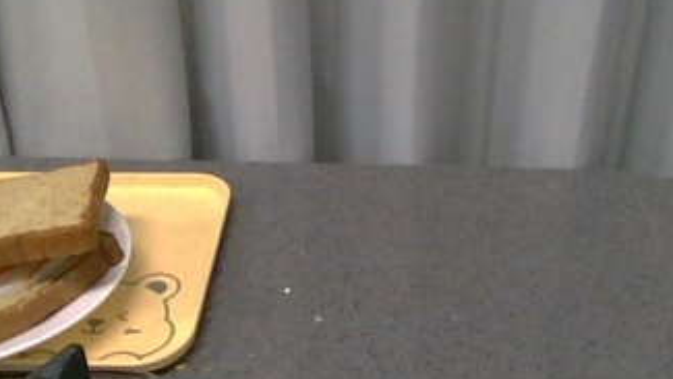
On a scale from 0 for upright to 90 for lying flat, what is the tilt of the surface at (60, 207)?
84 deg.

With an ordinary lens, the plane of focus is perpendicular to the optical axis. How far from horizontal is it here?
60 deg.

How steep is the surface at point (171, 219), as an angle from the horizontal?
1 deg.

